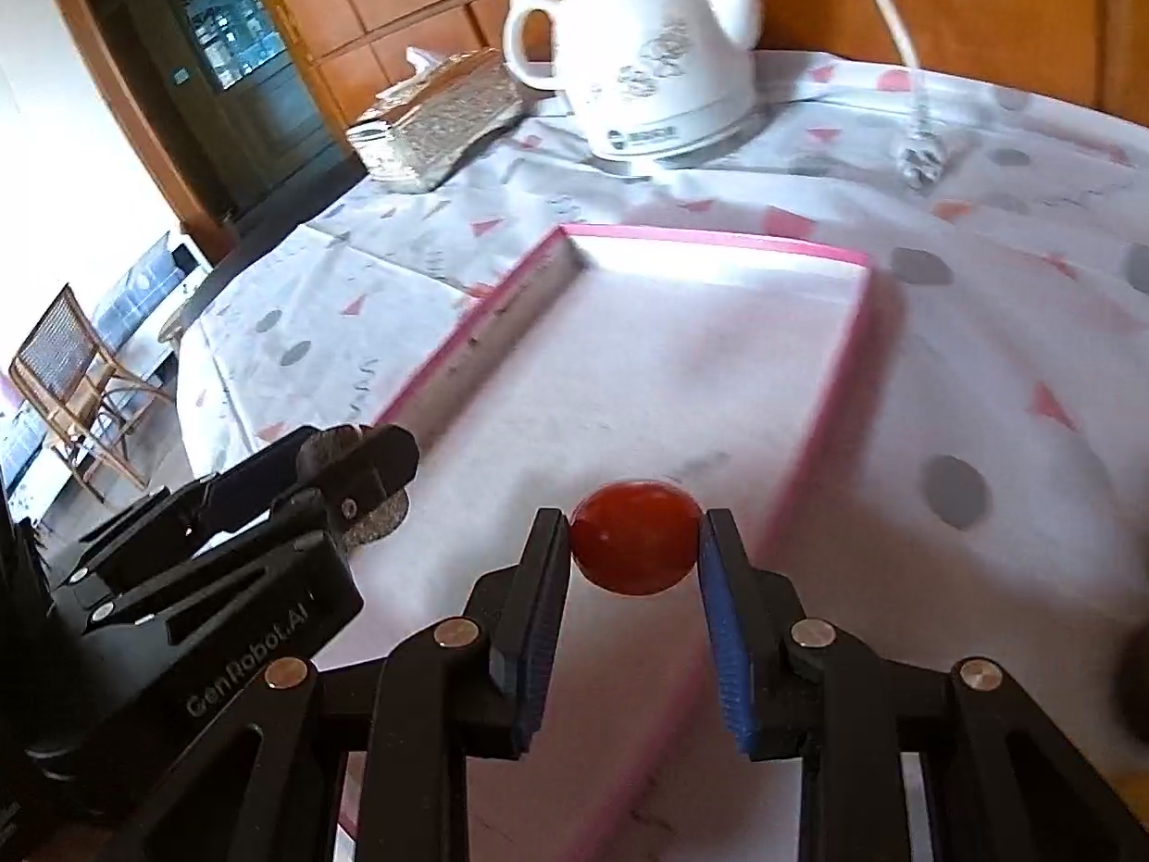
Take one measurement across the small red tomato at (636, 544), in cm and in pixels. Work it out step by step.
Physical span ≈ 2.5 cm
Edge pixels: (636, 480), (636, 594)
Span in pixels = 594 - 480 = 114 px
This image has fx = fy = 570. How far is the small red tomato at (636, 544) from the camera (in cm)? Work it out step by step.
Distance from the camera = focal length · physical span / span in pixels = 570 · 2.5 / 114 = 12.5 cm
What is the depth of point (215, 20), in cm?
257.9
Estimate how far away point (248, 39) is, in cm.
283.8
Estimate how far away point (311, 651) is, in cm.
8.7
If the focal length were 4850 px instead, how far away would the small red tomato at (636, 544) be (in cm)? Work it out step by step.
Distance from the camera = focal length · physical span / span in pixels = 4850 · 2.5 / 114 = 106.4 cm
